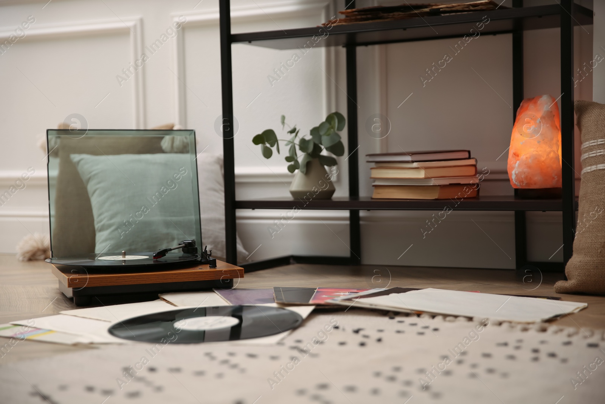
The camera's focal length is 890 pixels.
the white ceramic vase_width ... 0.3 ft
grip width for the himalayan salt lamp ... 0.3 ft
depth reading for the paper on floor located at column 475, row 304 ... 5.2 ft
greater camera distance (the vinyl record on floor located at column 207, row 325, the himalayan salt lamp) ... The himalayan salt lamp
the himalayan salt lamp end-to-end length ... 0.7 ft
